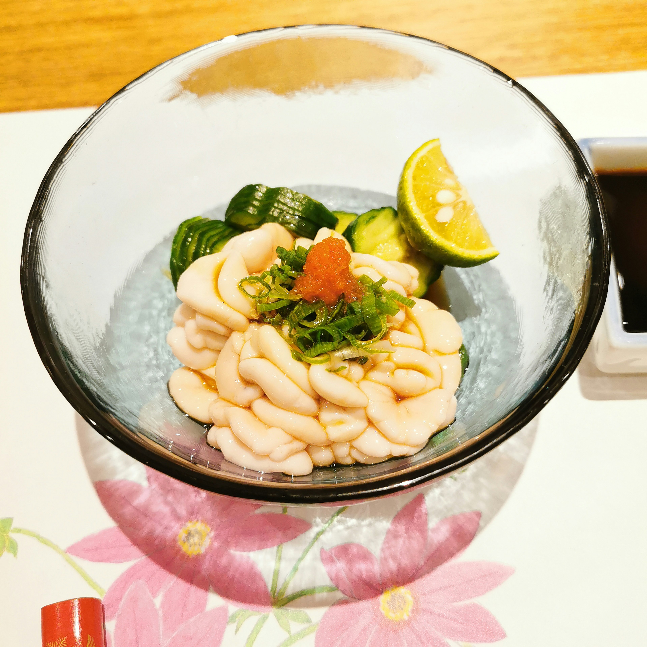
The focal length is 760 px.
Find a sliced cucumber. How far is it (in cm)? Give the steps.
Pixel: (277, 210)
Opposite edges: (230, 204), (336, 218)
Span in pixels = √((336 - 230)² + (218 - 204)²) = 107 px
Real span ≈ 2.8 cm
Distance from the camera = focal length × real span / span in pixels = 760 × 2.8 / 107 = 19.9 cm
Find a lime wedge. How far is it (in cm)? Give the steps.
Pixel: (440, 211)
Opposite edges: (412, 154), (469, 266)
Span in pixels = √((469 - 412)² + (266 - 154)²) = 126 px
Real span ≈ 3.1 cm
Distance from the camera = focal length × real span / span in pixels = 760 × 3.1 / 126 = 18.7 cm
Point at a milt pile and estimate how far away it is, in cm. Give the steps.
Pixel: (322, 321)
Opposite edges: (193, 416), (475, 210)
Span in pixels = √((475 - 193)² + (416 - 210)²) = 349 px
Real span ≈ 8.0 cm
Distance from the camera = focal length × real span / span in pixels = 760 × 8.0 / 349 = 17.4 cm
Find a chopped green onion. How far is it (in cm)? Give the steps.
Pixel: (321, 318)
Opposite edges: (238, 285), (384, 334)
Span in pixels = √((384 - 238)² + (334 - 285)²) = 154 px
Real span ≈ 3.5 cm
Distance from the camera = focal length × real span / span in pixels = 760 × 3.5 / 154 = 17.3 cm
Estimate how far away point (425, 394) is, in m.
0.171
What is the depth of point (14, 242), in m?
0.220
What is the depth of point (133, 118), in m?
0.194
